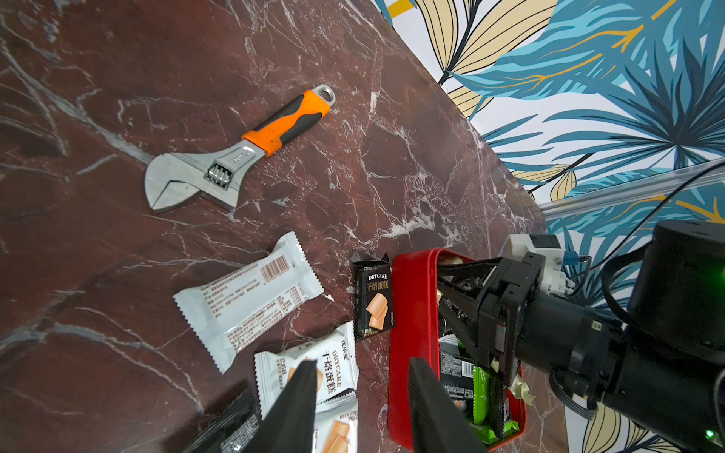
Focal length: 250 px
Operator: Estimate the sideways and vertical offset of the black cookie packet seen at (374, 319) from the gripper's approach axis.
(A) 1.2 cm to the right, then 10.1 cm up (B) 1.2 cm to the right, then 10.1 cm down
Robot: (B) 1.2 cm to the right, then 10.1 cm down
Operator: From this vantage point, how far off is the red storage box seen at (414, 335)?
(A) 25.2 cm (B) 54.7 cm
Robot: (A) 25.2 cm
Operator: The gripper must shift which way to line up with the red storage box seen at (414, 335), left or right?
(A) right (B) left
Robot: (A) right
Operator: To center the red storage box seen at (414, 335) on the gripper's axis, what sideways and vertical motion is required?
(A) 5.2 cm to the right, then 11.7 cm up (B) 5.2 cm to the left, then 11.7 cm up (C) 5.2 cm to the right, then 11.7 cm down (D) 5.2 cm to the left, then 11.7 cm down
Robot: (C) 5.2 cm to the right, then 11.7 cm down
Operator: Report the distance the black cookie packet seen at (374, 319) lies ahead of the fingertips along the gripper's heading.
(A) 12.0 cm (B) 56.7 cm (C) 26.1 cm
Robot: (A) 12.0 cm
